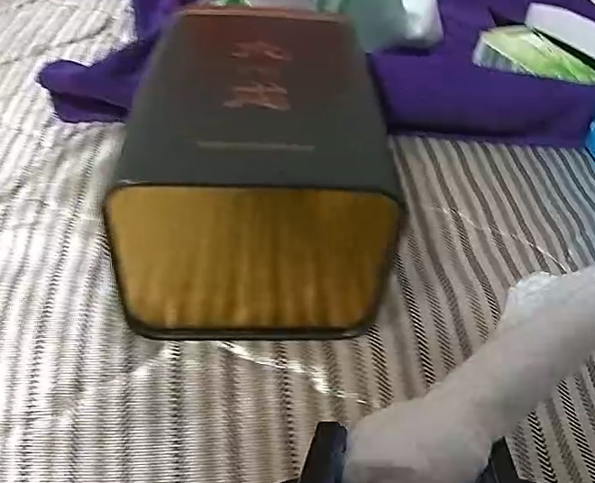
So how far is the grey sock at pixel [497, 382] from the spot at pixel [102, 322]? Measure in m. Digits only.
0.130
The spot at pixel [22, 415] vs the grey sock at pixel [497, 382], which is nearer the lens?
grey sock at pixel [497, 382]
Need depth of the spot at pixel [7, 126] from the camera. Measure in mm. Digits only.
252
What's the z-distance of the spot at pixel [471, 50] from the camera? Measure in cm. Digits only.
34.2
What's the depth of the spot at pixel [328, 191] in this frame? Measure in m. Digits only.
0.135
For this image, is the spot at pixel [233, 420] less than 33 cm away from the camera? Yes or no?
yes
